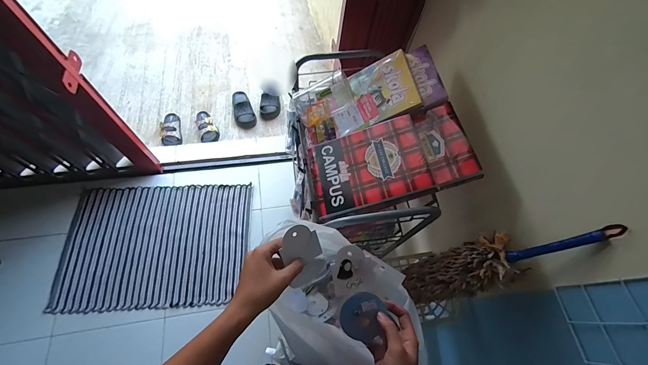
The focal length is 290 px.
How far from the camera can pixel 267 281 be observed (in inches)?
13.96

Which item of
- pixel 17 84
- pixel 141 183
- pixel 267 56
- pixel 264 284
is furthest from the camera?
pixel 267 56

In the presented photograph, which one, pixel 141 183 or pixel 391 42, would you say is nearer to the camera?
pixel 391 42

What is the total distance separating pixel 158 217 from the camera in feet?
4.196

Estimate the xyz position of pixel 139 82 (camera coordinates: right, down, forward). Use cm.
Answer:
(-110.9, -60.1, 173.7)

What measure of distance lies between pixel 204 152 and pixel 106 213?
490mm

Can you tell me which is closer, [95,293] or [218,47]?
[95,293]

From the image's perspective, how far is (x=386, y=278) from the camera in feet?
1.389

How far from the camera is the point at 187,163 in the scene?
141.7cm

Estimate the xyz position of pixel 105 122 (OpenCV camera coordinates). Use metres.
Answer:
(-0.815, -0.223, 1.077)

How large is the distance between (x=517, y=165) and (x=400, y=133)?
258mm

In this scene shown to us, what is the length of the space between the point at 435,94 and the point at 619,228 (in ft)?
1.280

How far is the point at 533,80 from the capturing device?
60.0 centimetres

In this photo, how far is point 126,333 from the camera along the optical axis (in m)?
1.089

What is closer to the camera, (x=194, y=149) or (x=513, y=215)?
(x=513, y=215)

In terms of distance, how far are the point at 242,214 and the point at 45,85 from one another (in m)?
0.773

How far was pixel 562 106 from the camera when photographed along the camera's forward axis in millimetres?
560

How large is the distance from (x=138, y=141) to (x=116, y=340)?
0.795 metres

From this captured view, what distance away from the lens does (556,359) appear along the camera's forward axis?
0.553 m

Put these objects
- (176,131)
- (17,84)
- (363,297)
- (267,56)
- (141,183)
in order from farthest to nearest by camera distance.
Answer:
(267,56) → (176,131) → (141,183) → (17,84) → (363,297)

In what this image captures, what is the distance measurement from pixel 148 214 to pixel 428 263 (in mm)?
1188

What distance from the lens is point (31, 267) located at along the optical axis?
117.4cm

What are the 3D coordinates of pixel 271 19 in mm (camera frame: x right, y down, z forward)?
(-383, -1191, 2125)
